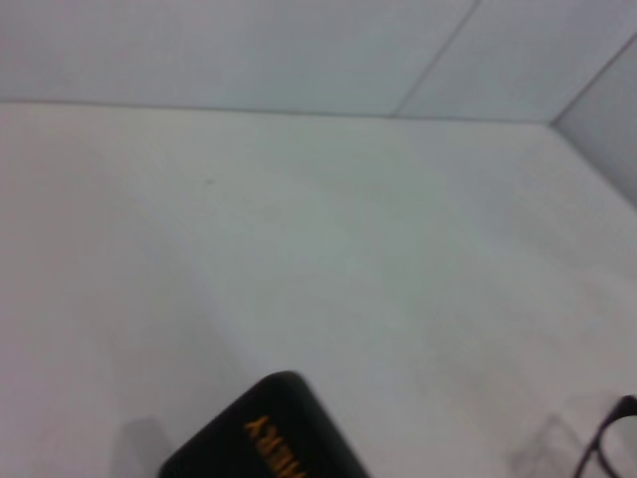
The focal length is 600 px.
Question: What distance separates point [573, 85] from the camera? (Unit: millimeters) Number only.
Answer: 783

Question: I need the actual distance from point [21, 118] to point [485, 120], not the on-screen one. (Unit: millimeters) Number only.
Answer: 539

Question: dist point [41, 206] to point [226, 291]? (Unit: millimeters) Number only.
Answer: 129

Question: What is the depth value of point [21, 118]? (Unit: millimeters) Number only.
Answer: 437

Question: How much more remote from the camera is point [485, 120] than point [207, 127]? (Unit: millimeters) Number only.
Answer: 251

